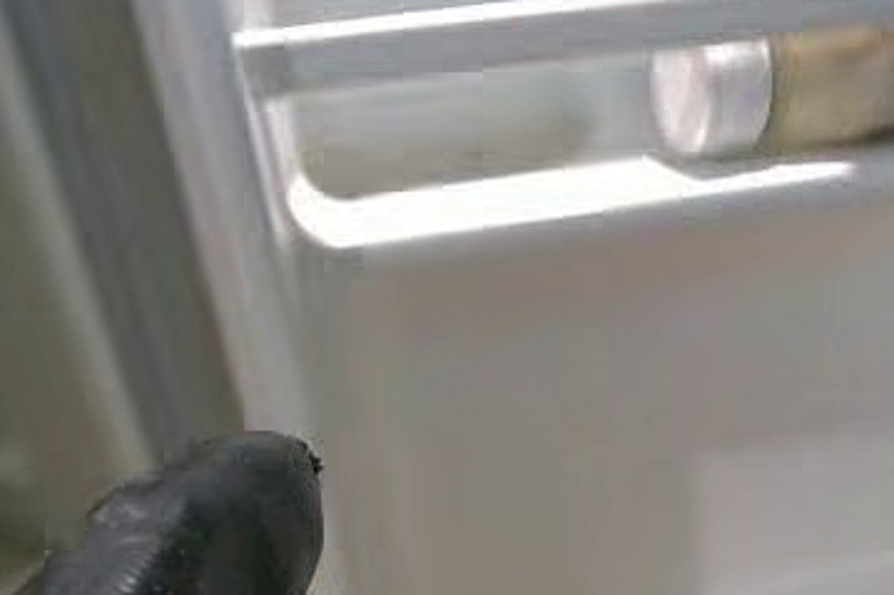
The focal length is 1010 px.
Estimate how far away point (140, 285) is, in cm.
30.1
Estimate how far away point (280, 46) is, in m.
0.216
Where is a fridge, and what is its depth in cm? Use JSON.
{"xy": [267, 133], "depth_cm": 21.6}
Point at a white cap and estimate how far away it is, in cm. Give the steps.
Location: (715, 88)
Endpoints: (651, 98), (770, 98)
Span in the image = 770 - 651 = 119 px
Actual span ≈ 3.0 cm
Depth = focal length × actual span / span in the image = 1010 × 3.0 / 119 = 25.5 cm
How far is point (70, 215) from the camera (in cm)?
30.7
